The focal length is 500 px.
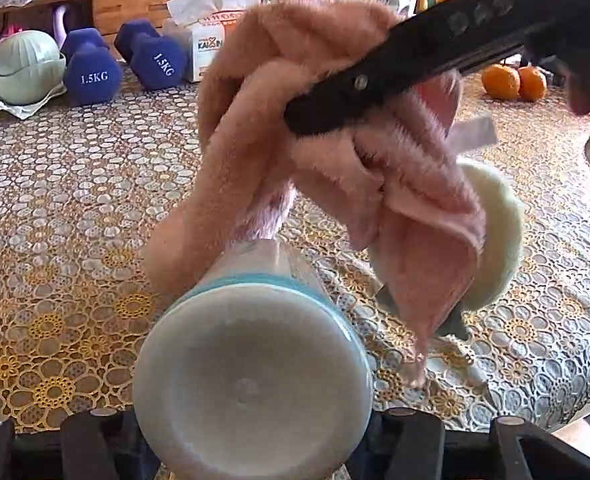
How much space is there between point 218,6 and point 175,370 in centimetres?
56.3

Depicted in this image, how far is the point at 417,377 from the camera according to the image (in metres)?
0.222

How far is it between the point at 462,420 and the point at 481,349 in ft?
0.162

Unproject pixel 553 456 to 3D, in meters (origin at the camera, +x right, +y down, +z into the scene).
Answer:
(0.048, 0.039, 0.077)

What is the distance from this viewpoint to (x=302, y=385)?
0.087 metres

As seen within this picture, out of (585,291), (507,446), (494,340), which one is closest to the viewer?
(507,446)

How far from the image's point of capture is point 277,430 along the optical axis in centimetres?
8.8

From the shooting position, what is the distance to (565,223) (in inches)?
14.18

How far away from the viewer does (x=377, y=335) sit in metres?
0.249

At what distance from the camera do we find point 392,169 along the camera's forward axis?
177 mm

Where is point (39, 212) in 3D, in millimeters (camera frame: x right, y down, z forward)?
(-182, -21, 324)

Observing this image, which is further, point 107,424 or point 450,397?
point 450,397

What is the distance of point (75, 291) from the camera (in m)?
0.262

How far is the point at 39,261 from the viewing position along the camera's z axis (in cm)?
28.1

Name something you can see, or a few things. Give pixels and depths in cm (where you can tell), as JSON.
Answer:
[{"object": "fluffy pink cloth", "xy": [324, 143], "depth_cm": 18.0}, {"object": "pale container", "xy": [250, 391], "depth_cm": 8.7}, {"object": "cream round lid", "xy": [501, 237]}]

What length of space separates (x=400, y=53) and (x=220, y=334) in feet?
0.335

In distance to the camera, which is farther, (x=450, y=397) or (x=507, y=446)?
(x=450, y=397)

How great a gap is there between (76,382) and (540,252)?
0.305 m
